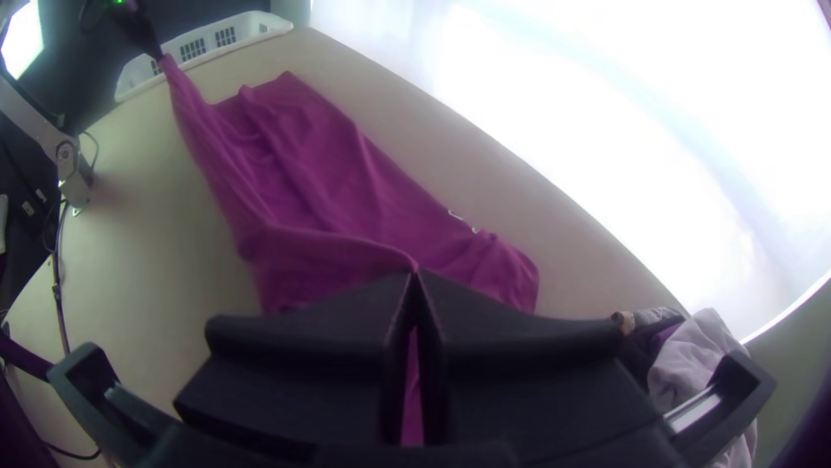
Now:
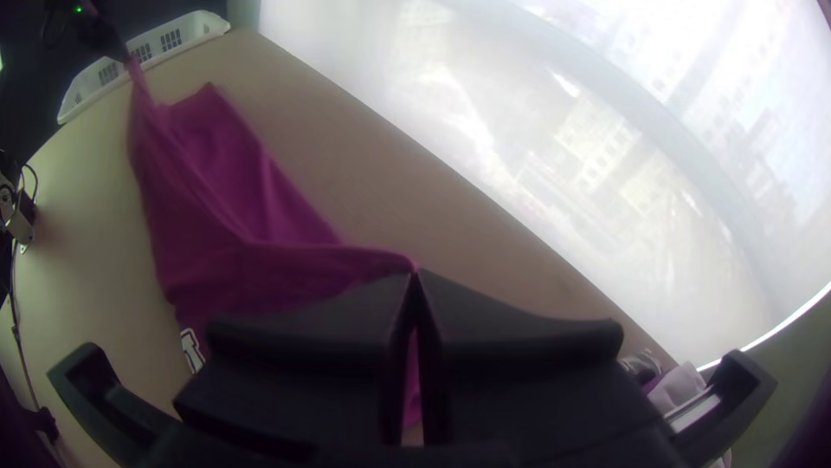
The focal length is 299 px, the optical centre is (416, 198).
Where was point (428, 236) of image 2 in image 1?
[502, 200]
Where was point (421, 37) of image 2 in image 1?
[475, 43]
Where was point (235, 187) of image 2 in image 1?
[335, 156]
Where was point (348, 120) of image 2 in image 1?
[424, 109]
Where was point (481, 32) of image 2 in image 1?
[529, 40]
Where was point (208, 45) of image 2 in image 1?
[273, 41]
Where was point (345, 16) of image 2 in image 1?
[401, 21]
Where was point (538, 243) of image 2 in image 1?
[586, 212]
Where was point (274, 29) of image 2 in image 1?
[325, 33]
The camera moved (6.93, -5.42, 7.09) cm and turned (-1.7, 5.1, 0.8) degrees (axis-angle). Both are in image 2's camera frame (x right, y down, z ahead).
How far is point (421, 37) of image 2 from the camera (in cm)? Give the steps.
Same point in image 1: (475, 43)
Lens distortion: too large to triangulate
Estimated depth ≈ 57.1 cm
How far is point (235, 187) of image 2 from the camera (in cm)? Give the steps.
Same point in image 1: (335, 156)
Lens distortion: too large to triangulate
Estimated depth ≈ 30.8 cm
